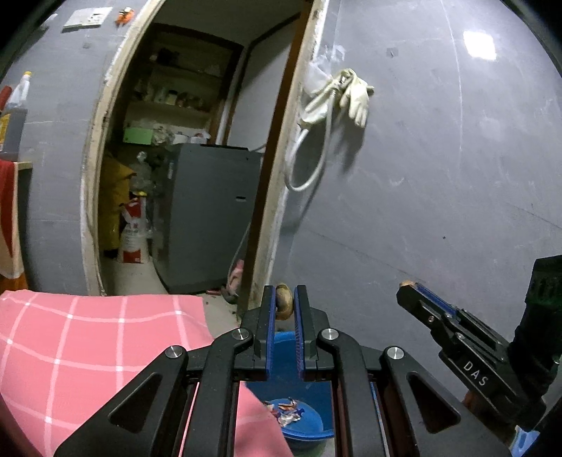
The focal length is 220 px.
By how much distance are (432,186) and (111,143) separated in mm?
1995

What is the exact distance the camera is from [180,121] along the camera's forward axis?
155.5cm

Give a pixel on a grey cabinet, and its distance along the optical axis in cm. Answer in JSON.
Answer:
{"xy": [207, 218], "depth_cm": 108.9}

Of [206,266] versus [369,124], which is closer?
[369,124]

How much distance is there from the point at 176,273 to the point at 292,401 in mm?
882

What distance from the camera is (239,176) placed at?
1.149 meters

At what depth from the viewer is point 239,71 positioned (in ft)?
5.051

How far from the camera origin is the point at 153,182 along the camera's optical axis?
132.1 cm

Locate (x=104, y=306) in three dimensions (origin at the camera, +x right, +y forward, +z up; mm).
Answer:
(-318, 271, -124)

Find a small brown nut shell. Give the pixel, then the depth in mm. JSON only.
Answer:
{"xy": [283, 303], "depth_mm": 116}

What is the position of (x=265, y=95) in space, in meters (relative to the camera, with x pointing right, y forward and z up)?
(-0.118, 1.244, 0.969)

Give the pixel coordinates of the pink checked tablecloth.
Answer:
(87, 337)

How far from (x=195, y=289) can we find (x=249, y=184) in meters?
0.697

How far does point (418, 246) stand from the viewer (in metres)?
0.556

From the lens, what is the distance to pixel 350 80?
0.618m

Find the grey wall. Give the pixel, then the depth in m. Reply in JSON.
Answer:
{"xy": [439, 175], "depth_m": 0.491}

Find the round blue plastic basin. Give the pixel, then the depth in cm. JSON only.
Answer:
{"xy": [309, 417], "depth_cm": 44.9}

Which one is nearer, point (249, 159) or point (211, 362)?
point (211, 362)

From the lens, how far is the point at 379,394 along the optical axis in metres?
0.058

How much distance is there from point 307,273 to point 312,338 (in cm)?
85.4

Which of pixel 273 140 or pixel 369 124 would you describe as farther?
pixel 273 140

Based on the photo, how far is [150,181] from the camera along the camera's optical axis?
1320 millimetres
